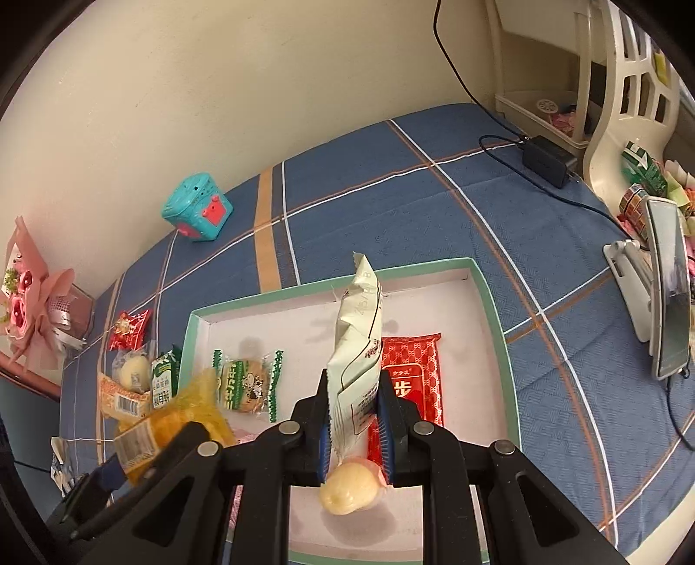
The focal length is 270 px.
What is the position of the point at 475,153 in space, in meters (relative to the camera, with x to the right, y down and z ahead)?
(0.166, -0.205, 0.289)

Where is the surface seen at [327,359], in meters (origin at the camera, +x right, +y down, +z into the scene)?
(-0.021, 0.046, 0.224)

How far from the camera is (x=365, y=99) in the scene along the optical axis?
362mm

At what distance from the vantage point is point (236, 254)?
31.5 cm

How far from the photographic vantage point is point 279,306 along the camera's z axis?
0.826 ft

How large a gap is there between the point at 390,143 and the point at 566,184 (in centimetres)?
25.7

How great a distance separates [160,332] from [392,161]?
0.40 m

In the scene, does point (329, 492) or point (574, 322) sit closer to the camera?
point (329, 492)

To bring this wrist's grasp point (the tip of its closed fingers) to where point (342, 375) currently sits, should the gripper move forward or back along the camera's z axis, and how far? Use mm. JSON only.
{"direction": "back", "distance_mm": 33}

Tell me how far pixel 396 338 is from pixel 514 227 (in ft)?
0.56

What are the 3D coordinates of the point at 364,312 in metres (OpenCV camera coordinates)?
(0.005, 0.003, 0.103)

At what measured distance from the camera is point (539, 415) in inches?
6.06

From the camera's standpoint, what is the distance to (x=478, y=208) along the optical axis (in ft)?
0.81

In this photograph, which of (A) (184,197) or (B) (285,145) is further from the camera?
(B) (285,145)

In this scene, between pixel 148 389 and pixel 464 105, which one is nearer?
pixel 148 389

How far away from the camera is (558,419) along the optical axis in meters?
0.15

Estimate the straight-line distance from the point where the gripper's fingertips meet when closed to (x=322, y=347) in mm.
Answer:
105

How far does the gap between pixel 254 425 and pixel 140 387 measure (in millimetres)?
183

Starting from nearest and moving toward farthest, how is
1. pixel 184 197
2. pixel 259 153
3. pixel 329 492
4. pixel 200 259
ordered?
pixel 329 492 → pixel 184 197 → pixel 200 259 → pixel 259 153

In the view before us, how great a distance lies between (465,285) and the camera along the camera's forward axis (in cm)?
21.6

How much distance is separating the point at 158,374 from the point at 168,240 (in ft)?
0.97

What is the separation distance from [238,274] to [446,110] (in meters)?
0.44

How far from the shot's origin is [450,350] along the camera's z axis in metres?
0.20

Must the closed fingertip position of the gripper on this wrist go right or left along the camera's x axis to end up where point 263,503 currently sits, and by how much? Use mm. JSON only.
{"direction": "left", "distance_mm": 22}

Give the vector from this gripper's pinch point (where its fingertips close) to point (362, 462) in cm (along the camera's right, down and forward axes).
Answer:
(0.6, 7.8, 4.2)

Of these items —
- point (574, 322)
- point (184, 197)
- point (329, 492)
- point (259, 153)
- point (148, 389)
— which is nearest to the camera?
point (329, 492)

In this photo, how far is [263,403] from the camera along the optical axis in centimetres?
20.6
